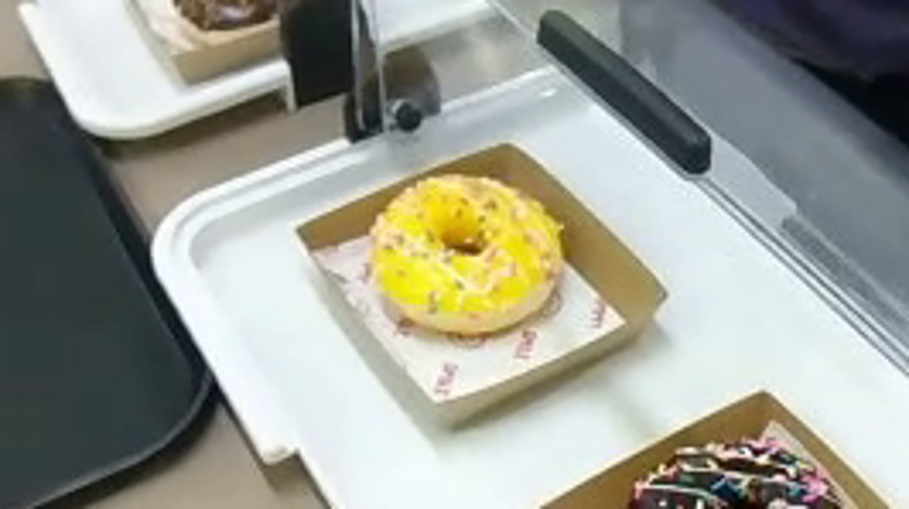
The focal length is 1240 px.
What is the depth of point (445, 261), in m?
0.584
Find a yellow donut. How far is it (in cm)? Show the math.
Location: (463, 254)
Edge pixels: (374, 254), (562, 254)
Apparent size = 562 - 374 = 188 px
Physical size: about 9.0 cm
Distance = focal length * physical size / apparent size = 1240 * 9.0 / 188 = 59.4 cm
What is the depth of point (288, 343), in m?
0.589
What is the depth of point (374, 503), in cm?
52.1
